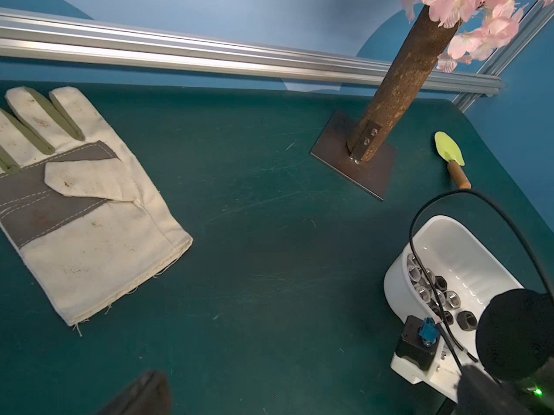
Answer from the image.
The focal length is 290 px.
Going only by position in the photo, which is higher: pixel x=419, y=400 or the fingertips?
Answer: the fingertips
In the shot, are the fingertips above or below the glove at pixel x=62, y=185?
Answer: below
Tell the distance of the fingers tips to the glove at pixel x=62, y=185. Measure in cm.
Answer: 32.8 cm
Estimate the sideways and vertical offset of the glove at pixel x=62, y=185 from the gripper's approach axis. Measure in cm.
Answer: 25.1 cm to the left; 3.1 cm down
